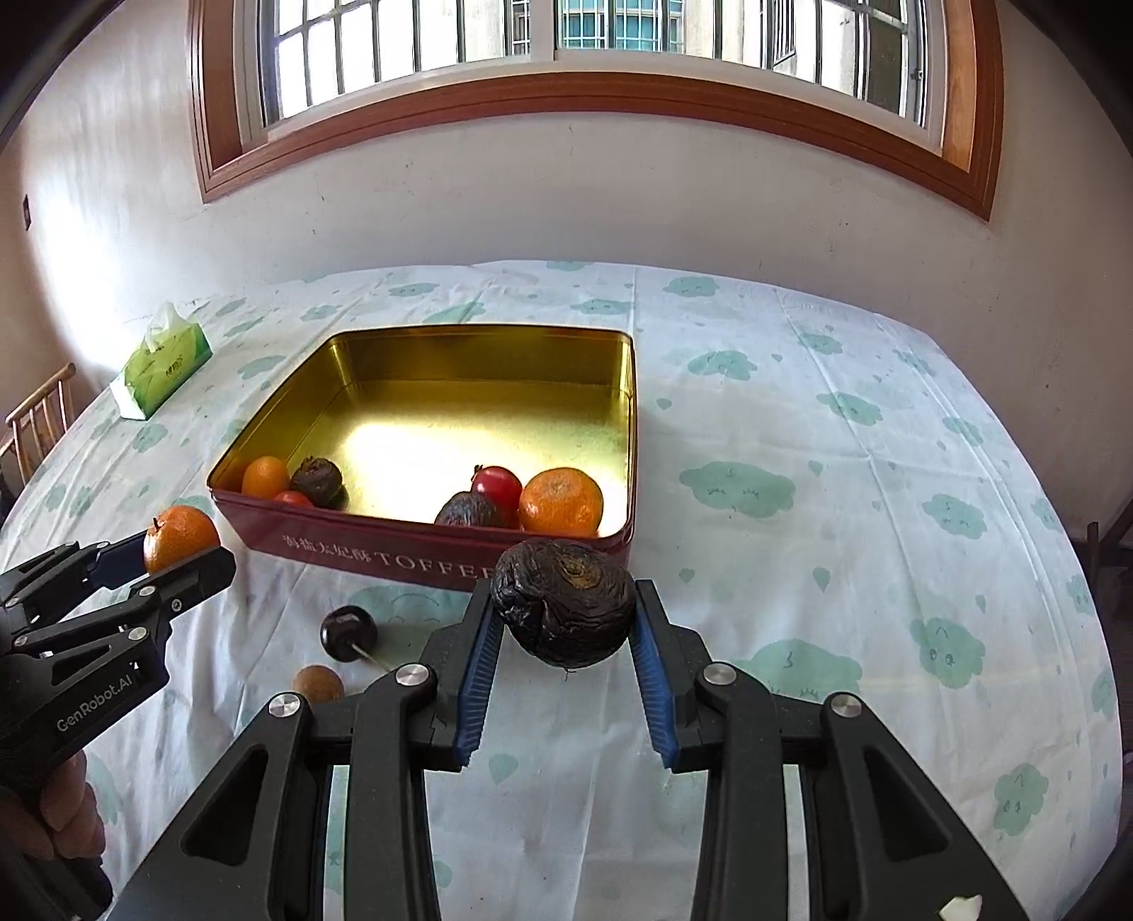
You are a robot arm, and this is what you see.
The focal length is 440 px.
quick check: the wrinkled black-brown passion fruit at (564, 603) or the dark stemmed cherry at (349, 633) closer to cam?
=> The wrinkled black-brown passion fruit
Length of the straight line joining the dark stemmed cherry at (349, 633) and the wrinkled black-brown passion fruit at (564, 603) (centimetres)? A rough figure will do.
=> Around 12 centimeters
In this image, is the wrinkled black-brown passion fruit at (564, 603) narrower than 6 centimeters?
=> Yes
